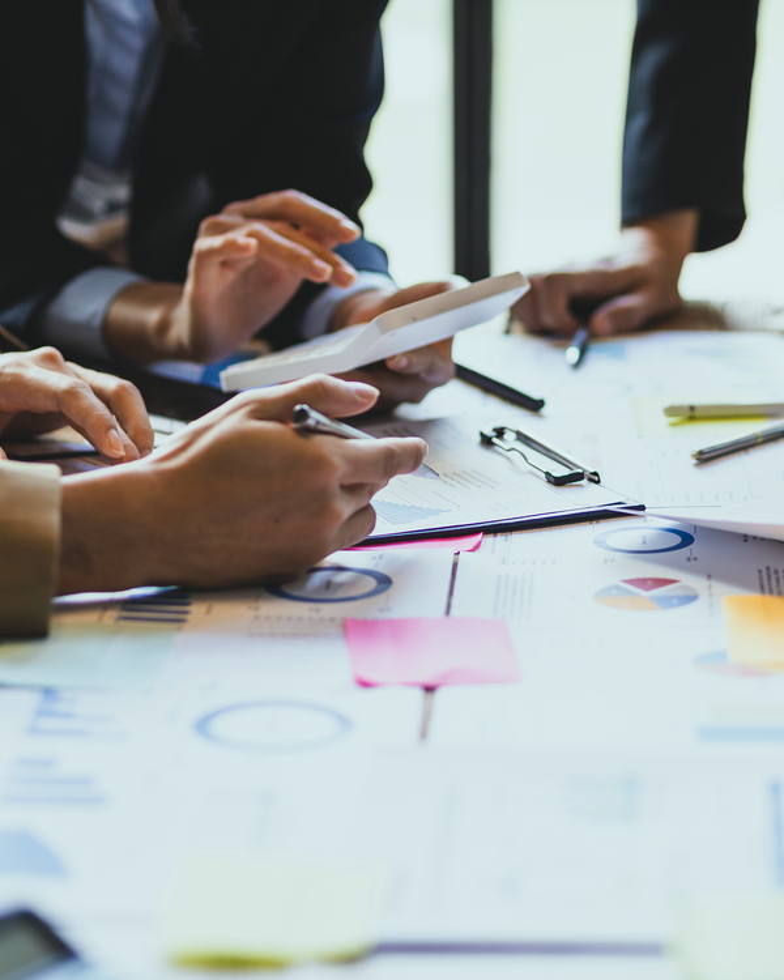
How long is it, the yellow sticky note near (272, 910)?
It measures roughly 0.077 m.
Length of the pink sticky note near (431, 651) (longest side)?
About 0.077 m, I think.
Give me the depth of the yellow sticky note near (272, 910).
Roughly 0.540 m from the viewpoint.
